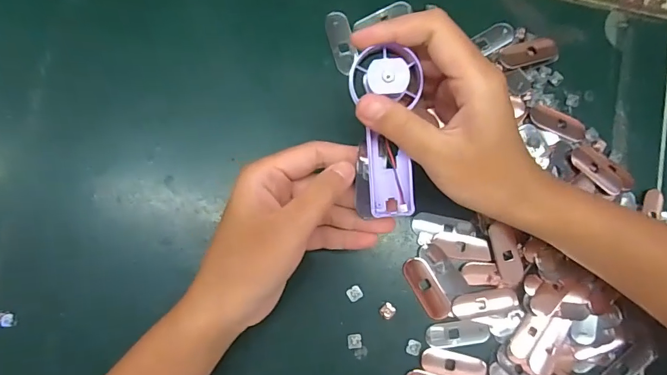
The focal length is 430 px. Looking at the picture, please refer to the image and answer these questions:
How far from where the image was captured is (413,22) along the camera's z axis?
0.713ft

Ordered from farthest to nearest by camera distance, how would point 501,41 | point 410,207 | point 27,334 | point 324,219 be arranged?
point 501,41
point 27,334
point 324,219
point 410,207

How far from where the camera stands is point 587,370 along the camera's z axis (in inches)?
12.33

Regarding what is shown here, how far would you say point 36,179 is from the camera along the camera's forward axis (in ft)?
1.066

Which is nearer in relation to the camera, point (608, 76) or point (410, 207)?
point (410, 207)

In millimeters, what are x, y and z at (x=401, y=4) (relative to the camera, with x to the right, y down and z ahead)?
(55, -143, 344)

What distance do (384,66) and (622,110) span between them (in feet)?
0.816

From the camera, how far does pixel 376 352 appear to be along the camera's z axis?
0.310m

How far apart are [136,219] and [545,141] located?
325 millimetres

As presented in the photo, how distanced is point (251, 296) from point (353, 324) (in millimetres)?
108

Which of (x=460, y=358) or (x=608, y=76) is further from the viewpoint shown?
(x=608, y=76)

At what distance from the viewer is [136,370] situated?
246 mm

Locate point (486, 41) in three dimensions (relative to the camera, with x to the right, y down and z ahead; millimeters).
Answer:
(125, -117, 346)

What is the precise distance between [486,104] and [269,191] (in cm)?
12.7

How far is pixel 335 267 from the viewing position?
0.314 meters

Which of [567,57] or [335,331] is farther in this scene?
[567,57]

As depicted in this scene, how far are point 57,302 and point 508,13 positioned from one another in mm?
411

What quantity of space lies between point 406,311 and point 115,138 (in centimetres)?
26.1

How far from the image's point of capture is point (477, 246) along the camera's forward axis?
0.323 m

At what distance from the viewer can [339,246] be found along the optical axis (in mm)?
277

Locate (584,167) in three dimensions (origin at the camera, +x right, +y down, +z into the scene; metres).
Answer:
(0.200, -0.015, 0.329)

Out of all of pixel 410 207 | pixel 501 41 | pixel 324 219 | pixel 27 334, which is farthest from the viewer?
pixel 501 41

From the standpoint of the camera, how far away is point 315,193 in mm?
241
